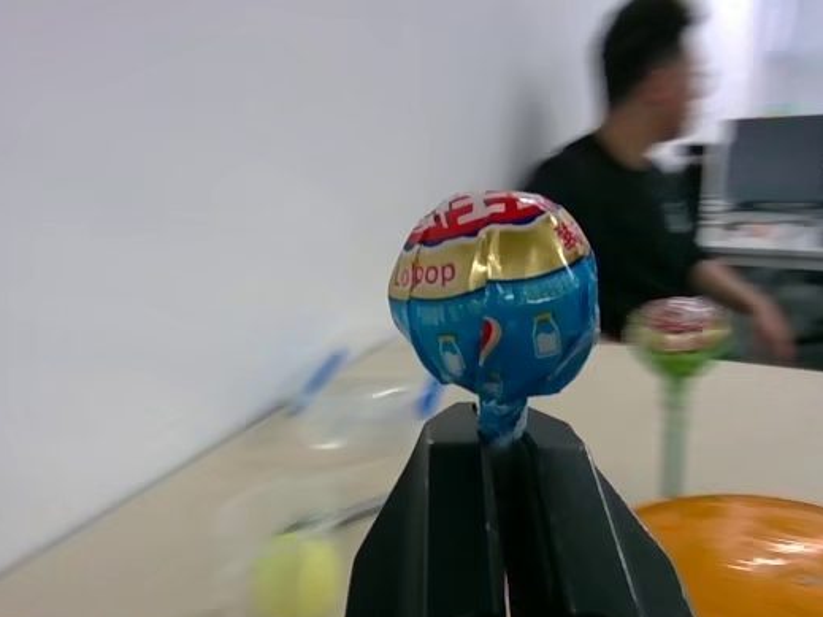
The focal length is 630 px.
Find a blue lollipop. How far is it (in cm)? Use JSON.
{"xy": [492, 284], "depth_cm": 8.1}
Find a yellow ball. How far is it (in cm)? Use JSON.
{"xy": [295, 579], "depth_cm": 40.6}
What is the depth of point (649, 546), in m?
0.068
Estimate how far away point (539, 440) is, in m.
0.084
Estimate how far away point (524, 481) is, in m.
0.078
